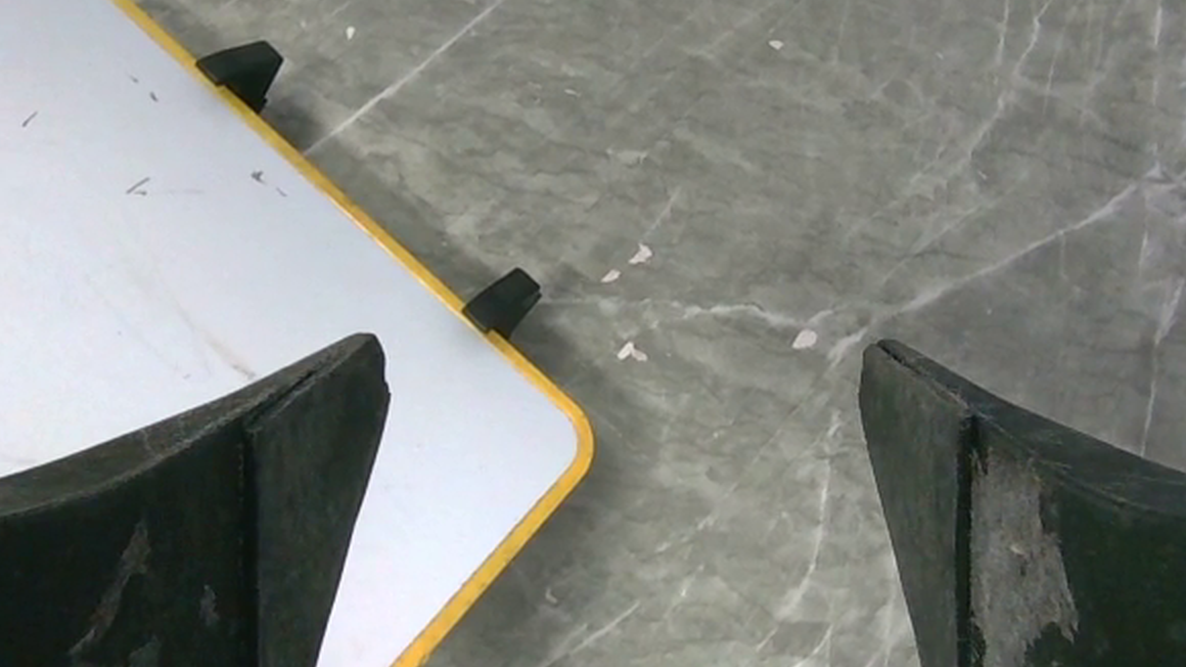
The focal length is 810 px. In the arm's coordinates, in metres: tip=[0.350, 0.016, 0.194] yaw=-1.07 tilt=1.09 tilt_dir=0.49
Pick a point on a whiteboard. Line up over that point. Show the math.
Whiteboard: pixel (172, 256)
Spot straight below the gripper: (633, 390)
Gap right in the image ~ -0.160 m
Gap up in the image ~ 0.042 m
Image right, in the arm's axes = (cos(yaw), sin(yaw)) = (cos(-1.07), sin(-1.07)) = (0.480, -0.877)
Image up, in the arm's axes = (-sin(yaw), cos(yaw)) = (0.877, 0.480)
Move = gap right * image right + gap up * image up = -0.160 * (0.480, -0.877) + 0.042 * (0.877, 0.480) = (-0.040, 0.160) m
Goal = tip + move = (0.350, 0.016) + (-0.040, 0.160) = (0.310, 0.176) m
Length of the move = sqrt((-0.040)**2 + 0.160**2) = 0.165 m
Lined up before the move (within 0.02 m)? 0.165 >= 0.02, so no
